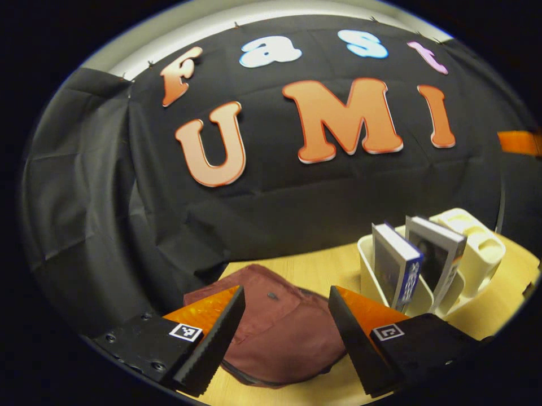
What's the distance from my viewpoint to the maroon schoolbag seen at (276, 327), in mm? 319 millimeters.
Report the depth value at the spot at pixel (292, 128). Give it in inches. 21 inches.
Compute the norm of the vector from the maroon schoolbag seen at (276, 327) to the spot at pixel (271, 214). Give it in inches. 17 inches.
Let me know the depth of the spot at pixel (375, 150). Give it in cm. 48 centimeters.
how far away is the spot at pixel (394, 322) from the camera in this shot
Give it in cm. 6 centimeters.
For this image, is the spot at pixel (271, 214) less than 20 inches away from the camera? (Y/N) N.
